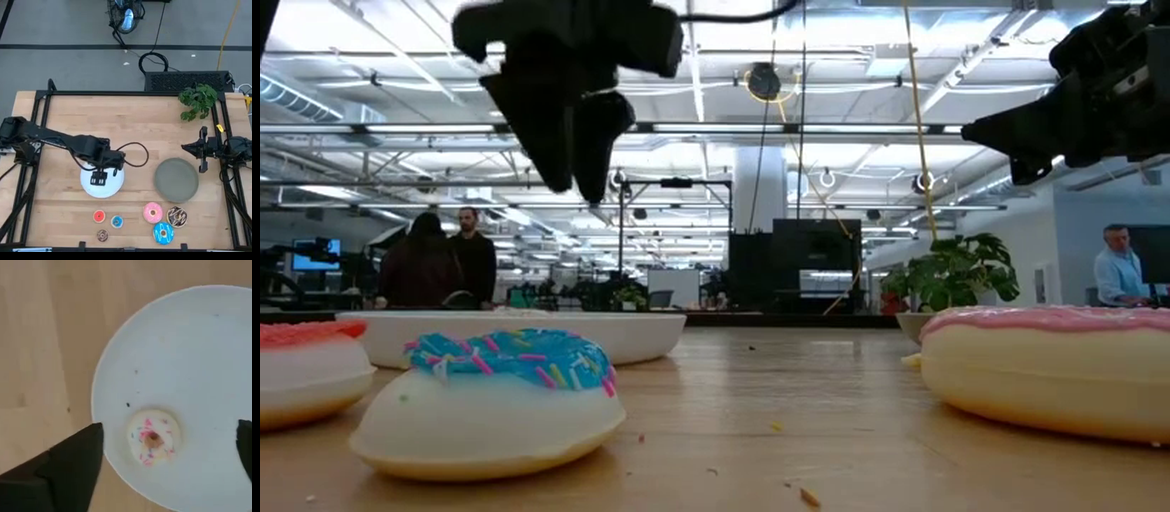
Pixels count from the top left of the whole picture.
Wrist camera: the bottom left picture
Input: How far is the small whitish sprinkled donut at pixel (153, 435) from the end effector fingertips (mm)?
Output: approx 92 millimetres
